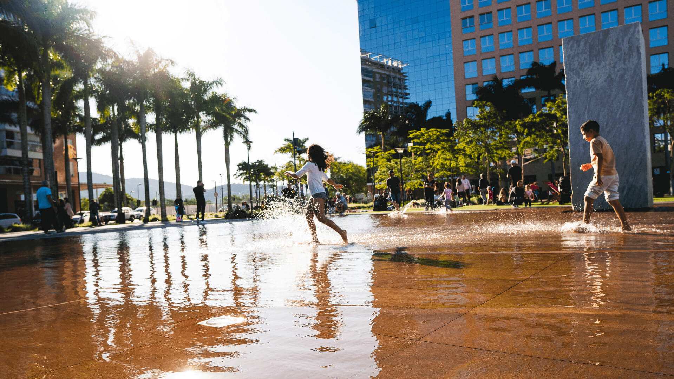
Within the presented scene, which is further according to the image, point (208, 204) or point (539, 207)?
point (208, 204)

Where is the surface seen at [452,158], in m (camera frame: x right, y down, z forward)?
(11.76, -3.20, 47.75)

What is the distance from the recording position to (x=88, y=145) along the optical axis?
120ft

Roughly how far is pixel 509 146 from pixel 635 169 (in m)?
41.3

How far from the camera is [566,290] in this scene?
336 cm

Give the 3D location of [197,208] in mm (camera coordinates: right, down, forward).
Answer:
(-6805, 937, 22953)

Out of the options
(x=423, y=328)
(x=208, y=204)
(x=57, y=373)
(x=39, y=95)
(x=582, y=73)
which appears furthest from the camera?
(x=208, y=204)

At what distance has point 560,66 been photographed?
185 feet

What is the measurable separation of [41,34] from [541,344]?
3098cm

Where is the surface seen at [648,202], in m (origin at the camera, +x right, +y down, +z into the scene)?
(8.36, 0.35, 12.57)

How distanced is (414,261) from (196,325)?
9.67 feet

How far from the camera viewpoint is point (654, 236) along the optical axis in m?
6.37

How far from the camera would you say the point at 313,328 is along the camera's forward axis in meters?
2.79

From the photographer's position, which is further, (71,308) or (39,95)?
(39,95)

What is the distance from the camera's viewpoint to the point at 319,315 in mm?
3088

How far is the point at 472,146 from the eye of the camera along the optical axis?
45938 millimetres

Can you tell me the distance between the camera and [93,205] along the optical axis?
2909cm

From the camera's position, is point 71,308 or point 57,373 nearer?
point 57,373

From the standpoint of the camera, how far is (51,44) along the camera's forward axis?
26953mm

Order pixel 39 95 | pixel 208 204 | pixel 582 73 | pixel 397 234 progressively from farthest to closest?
1. pixel 208 204
2. pixel 39 95
3. pixel 582 73
4. pixel 397 234

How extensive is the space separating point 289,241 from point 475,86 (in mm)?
59828

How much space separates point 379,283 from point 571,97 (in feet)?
37.5

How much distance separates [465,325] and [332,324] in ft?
2.58
